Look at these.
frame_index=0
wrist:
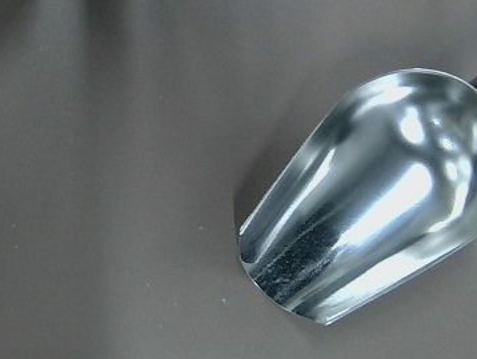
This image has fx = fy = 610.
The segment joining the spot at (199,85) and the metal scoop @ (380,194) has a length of 116mm.
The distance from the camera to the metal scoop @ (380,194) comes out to 341mm.
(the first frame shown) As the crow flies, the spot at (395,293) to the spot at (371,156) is 81mm.
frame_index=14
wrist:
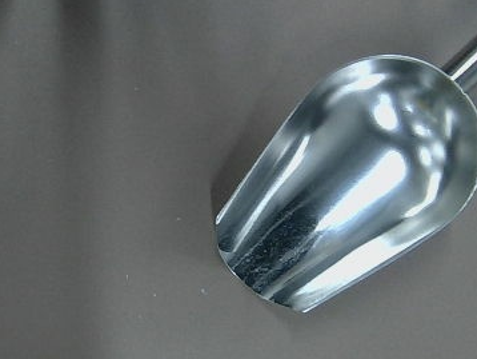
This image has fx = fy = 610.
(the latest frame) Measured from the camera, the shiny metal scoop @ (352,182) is 341mm away.
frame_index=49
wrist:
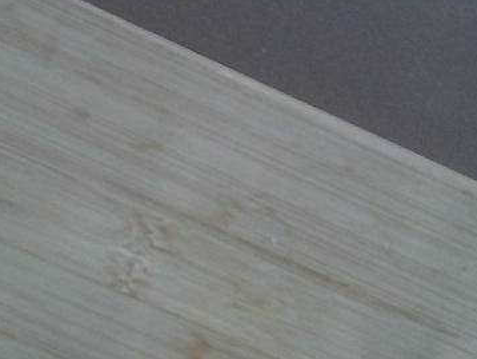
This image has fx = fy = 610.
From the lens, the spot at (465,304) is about 183mm away.
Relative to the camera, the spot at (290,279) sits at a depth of 174mm.
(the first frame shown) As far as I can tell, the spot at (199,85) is 351mm from the camera.
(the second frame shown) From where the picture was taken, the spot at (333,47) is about 363mm away.
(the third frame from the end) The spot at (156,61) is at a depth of 348mm.
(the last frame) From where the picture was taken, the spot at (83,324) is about 165mm away.
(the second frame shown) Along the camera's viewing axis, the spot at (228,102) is 354mm out.
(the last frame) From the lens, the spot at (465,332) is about 183mm away.
